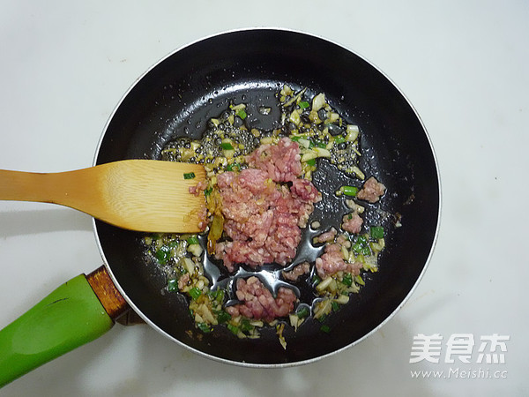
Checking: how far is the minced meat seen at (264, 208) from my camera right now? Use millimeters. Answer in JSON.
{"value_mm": 404}
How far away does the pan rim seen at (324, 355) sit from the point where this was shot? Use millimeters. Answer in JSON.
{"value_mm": 349}
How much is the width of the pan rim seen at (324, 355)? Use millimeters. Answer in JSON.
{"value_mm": 252}
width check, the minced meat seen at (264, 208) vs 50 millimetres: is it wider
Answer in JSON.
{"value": true}
